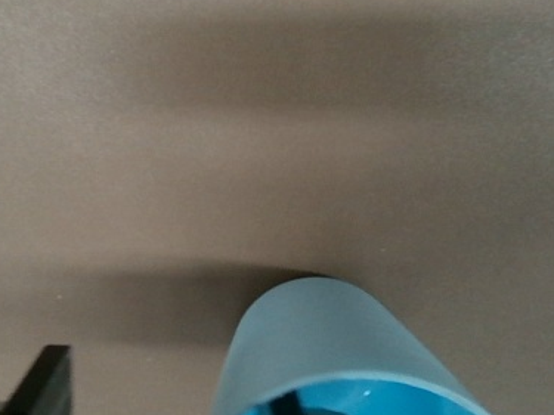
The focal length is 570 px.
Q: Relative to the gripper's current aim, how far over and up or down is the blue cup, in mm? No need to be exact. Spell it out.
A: forty millimetres to the right, twenty-four millimetres up
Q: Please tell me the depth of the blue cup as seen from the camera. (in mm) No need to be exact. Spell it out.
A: one hundred forty-one millimetres
